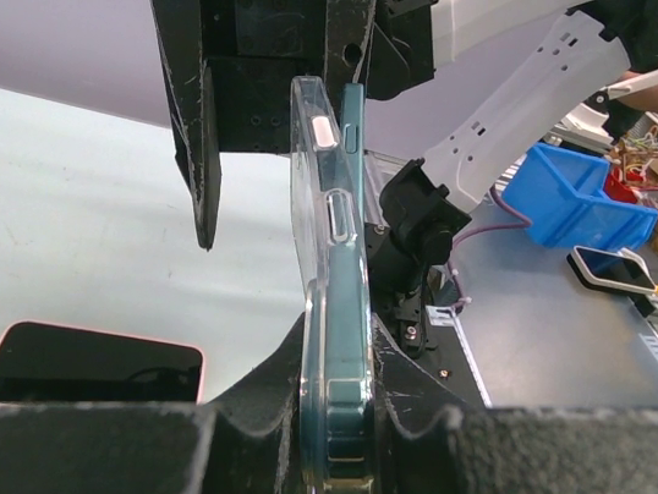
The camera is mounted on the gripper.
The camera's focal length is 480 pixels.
Input: Tell me the distance between the camera and point (634, 246). (Unit: inches) Leave out the unit.
Output: 33.1
Input: quick q: point (532, 188) under 73 inches from the cam? True or false?
Output: true
Input: What is the distance between the camera and point (626, 331)? (Unit: inches) Leave out the unit.
Output: 27.2
Input: Please compute the straight-line distance between point (626, 331) and point (580, 388). (Unit: inches) Leave out the unit.
Output: 7.8
Input: What's the depth of point (325, 302) in this frame? (Unit: inches) Leave out the unit.
Output: 3.7
Input: Where along the depth axis is point (495, 306), counting from the camera? (Unit: inches) Leave out the unit.
Output: 24.7
Input: Could you estimate how far point (149, 185) is from the camera? (Unit: inches) Leave out the unit.
Output: 22.3
Input: Along the viewing direction, how far away is point (580, 388)? (Unit: inches) Leave out the unit.
Output: 22.1
